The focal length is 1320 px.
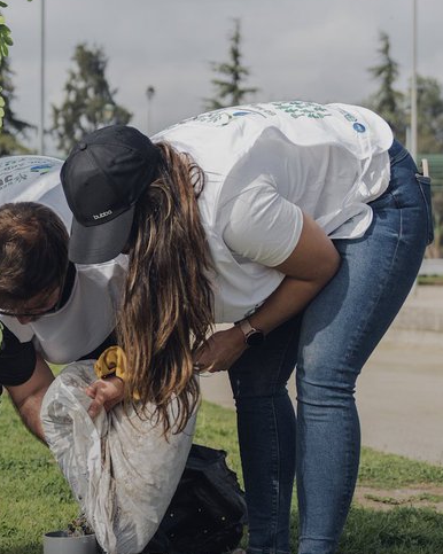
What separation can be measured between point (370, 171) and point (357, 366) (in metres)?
0.55

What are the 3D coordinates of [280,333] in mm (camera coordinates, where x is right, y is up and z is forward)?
(179, -171, 4043)

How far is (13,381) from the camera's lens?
392 cm

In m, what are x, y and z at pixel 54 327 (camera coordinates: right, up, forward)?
(-0.47, -0.14, 3.71)

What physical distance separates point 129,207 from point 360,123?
0.92 meters

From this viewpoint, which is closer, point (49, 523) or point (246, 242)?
point (246, 242)

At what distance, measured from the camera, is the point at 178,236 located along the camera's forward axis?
3.34 meters

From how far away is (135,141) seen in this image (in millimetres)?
3292

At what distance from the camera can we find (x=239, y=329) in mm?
3759

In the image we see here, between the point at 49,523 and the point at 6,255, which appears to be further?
the point at 49,523

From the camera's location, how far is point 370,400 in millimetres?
10236

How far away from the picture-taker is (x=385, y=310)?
3.79m

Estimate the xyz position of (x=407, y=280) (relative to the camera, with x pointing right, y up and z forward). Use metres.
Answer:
(0.53, -0.01, 3.79)

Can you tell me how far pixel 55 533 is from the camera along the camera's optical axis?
3.63 meters

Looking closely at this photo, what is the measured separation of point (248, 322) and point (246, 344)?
6cm

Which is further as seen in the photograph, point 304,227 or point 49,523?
point 49,523

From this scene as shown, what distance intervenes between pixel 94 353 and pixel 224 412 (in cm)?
559

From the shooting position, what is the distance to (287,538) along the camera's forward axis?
399 centimetres

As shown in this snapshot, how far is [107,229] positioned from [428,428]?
228 inches

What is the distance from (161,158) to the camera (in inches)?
134

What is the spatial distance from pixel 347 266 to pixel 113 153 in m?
0.83
